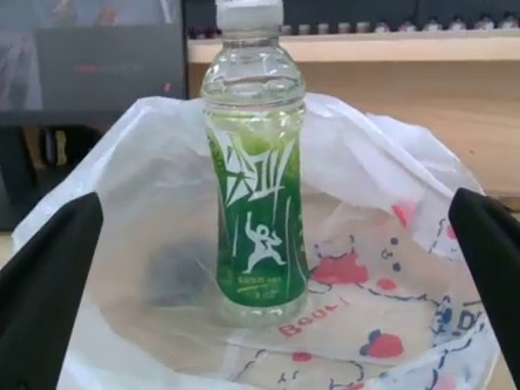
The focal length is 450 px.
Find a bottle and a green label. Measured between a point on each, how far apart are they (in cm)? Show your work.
Bottle: pixel (253, 91), depth ≈ 28.1 cm
Green label: pixel (262, 253), depth ≈ 32.5 cm
Gap in the image plane ≈ 10.4 cm
Depth gap = 32.5 − 28.1 = 4.4 cm
Distance = √(gap in the image plane² + depth gap²) = √(10.4² + 4.4²) = 11.3 cm
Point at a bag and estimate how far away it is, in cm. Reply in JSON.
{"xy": [180, 389], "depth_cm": 25.5}
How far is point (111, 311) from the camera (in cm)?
32.5
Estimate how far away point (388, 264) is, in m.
0.40
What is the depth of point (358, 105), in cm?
56.5
